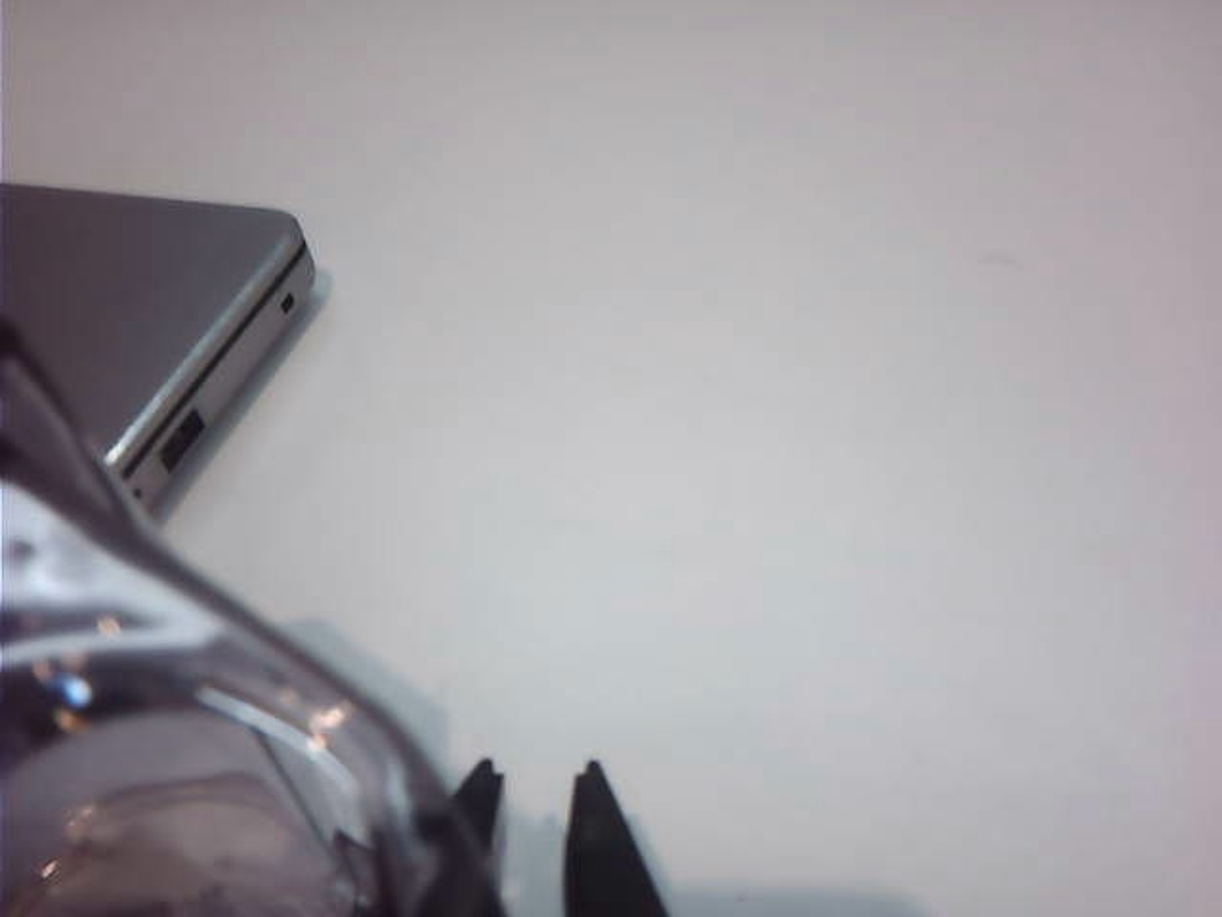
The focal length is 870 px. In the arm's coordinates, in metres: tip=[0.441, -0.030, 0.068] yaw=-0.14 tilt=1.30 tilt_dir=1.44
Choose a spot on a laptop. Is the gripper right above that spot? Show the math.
Laptop: at (149, 300)
Going straight down, the gripper lands at: (574, 908)
Error right in the picture ≈ -0.099 m
Error up in the picture ≈ 0.117 m
Picture right, in the arm's axes = (cos(yaw), sin(yaw)) = (cos(-0.14), sin(-0.14)) = (0.990, -0.140)
Picture up, in the arm's axes = (-sin(yaw), cos(yaw)) = (0.140, 0.990)
Move = error right * picture right + error up * picture up = -0.099 * (0.990, -0.140) + 0.117 * (0.140, 0.990) = (-0.082, 0.130) m
Goal = tip + move = (0.441, -0.030) + (-0.082, 0.130) = (0.359, 0.100) m
Length of the move = sqrt((-0.082)^2 + 0.130^2) = 0.154 m
Lined up (within 0.02 m)? 0.154 >= 0.02, so no
